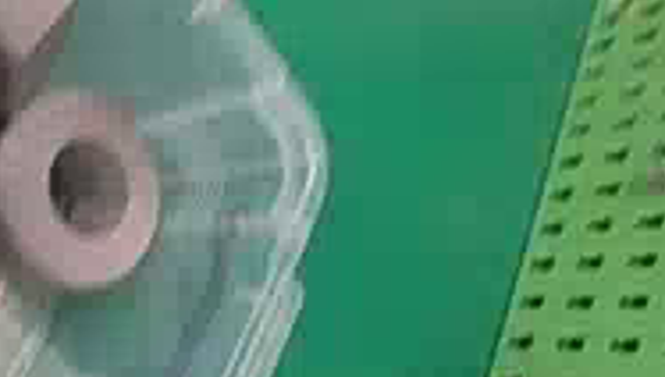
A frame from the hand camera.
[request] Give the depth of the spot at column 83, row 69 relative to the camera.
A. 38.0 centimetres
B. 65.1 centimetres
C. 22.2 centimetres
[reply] A
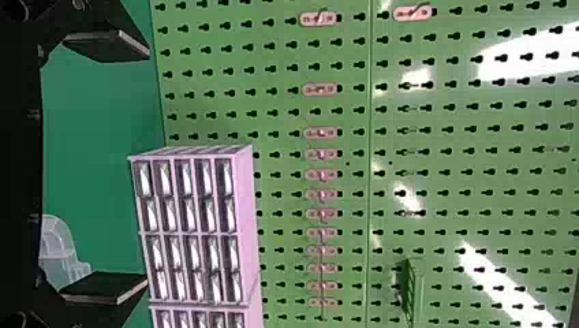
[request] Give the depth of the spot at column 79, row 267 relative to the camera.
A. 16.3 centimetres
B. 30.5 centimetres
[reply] B
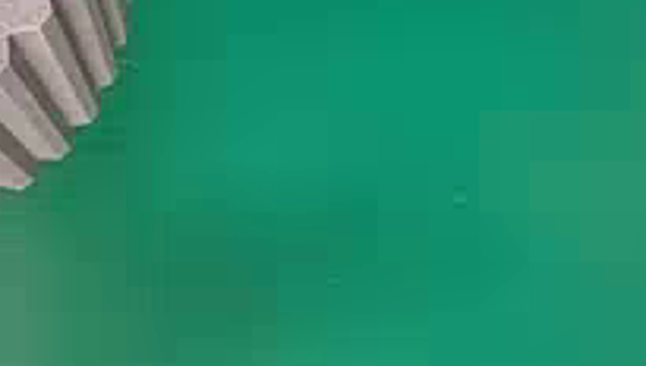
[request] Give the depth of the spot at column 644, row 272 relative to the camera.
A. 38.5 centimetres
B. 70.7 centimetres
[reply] A
